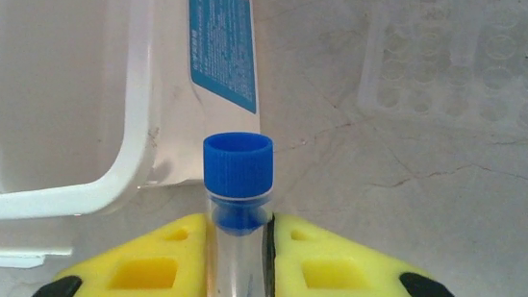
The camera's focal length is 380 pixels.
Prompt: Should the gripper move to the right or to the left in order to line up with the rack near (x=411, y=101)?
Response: right

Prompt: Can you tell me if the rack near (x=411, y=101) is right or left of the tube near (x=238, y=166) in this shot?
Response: right

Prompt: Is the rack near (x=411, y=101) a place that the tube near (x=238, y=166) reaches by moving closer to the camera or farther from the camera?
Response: farther

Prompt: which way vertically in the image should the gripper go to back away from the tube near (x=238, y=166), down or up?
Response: down

